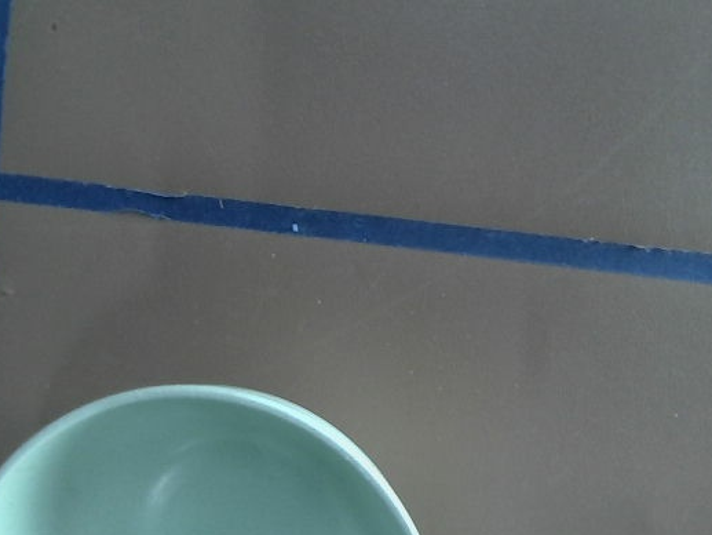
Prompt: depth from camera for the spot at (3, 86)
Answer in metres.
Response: Around 0.226 m.

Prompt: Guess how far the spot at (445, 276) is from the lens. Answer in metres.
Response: It's about 0.219 m away.

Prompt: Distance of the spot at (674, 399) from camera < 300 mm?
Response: yes

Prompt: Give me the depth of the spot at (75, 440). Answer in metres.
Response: Around 0.189 m.

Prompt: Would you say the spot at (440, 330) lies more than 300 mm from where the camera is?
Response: no

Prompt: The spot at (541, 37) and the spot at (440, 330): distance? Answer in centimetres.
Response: 10.4 cm

